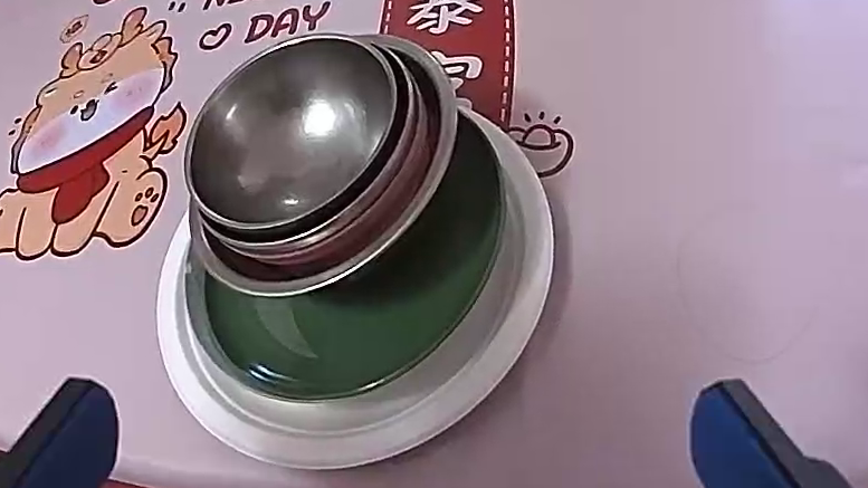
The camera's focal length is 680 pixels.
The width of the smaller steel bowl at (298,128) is 0.11 m.
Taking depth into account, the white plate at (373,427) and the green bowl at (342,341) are 0.04 m apart.
